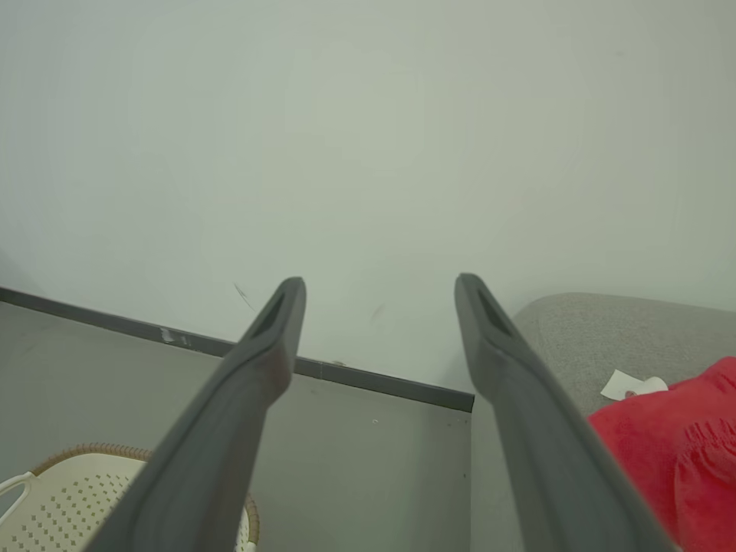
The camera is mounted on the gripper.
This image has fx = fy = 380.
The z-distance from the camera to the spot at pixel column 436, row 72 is 17.0 in.
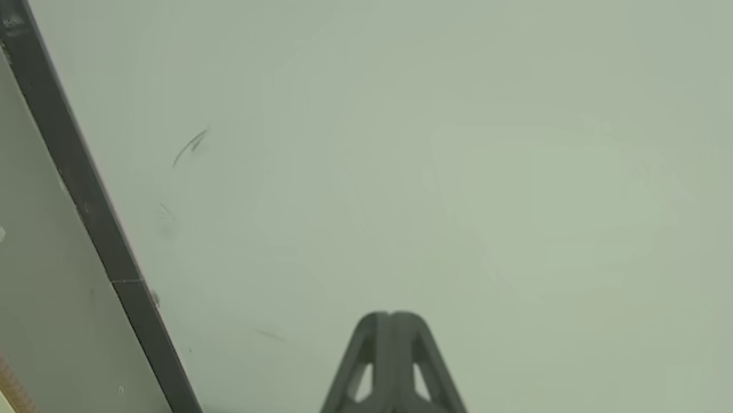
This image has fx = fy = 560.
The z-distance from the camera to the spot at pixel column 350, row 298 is 26.7 in.
